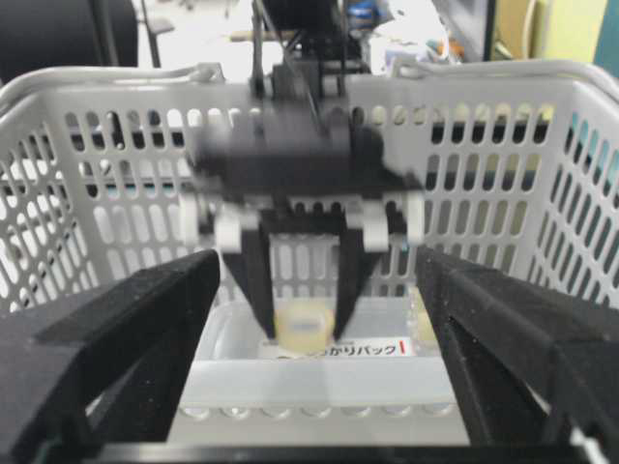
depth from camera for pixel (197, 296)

That's 13.9 centimetres.

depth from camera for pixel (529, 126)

That's 43.1 centimetres.

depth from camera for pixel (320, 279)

That's 49.9 centimetres.

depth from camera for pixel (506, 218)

That's 46.7 centimetres.

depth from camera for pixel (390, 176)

That's 29.5 centimetres.

